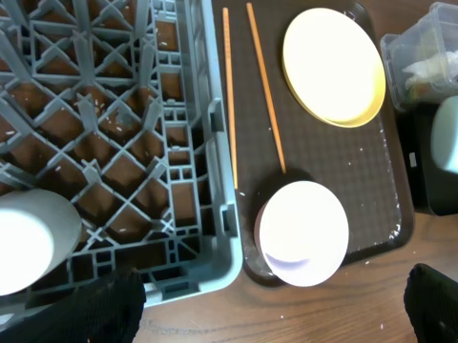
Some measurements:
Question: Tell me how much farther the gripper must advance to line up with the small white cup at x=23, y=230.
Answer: 9 cm.

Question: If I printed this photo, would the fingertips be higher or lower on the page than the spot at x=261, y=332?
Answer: Higher.

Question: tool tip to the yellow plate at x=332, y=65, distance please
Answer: 44 cm.

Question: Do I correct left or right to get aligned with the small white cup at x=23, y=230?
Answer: Left.

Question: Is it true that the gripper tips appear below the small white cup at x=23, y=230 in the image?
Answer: Yes.

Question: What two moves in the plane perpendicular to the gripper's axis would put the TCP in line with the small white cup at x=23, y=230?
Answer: 16 cm left; 5 cm down.

